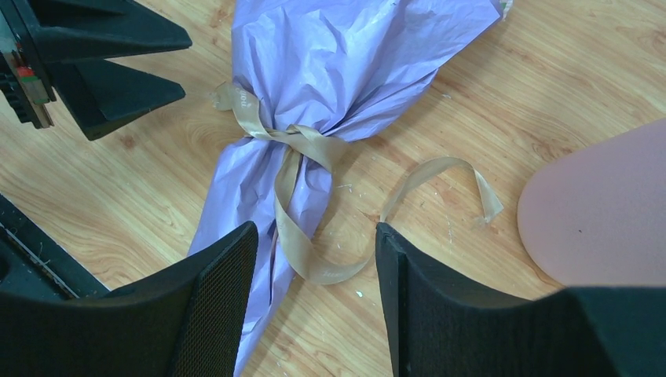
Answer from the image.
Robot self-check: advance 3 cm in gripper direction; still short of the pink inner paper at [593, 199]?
yes
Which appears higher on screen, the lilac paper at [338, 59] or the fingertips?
the lilac paper at [338, 59]
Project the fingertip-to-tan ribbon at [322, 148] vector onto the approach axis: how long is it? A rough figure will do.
13 cm
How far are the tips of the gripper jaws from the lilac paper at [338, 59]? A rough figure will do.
17 cm
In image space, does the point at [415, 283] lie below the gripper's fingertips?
yes
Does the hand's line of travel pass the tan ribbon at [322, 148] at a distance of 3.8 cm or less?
no
